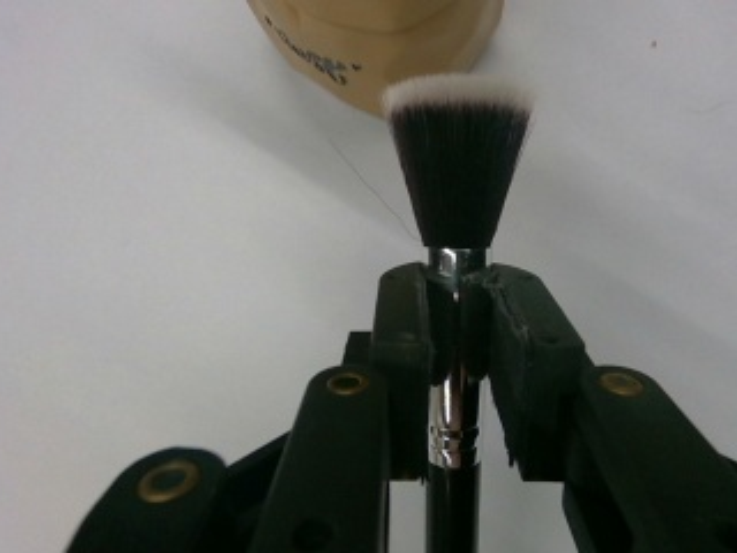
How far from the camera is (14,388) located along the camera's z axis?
0.624ft

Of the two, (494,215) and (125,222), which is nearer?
(494,215)

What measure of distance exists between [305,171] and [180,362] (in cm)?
8.0

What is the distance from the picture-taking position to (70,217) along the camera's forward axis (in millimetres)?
196

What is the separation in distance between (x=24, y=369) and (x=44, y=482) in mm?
40

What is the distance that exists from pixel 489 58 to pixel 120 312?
0.161 metres

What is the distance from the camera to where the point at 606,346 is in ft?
0.516

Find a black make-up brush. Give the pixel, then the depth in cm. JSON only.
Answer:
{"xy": [457, 162], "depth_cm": 7.3}

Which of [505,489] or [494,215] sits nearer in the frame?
[494,215]

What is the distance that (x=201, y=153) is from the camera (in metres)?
0.191

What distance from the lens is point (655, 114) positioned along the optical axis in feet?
0.539

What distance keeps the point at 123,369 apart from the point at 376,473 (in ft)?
0.526

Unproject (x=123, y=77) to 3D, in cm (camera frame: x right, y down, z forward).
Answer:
(-9.4, -7.7, 20.1)

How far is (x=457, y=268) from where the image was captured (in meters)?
0.080

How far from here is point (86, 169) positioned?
0.198 meters

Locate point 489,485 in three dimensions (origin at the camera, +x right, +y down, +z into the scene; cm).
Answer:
(3.9, 6.7, 15.8)

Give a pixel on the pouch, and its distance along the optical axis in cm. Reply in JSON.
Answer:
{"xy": [388, 35], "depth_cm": 12.7}

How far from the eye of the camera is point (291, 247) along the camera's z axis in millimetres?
180

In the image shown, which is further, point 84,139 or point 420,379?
point 84,139
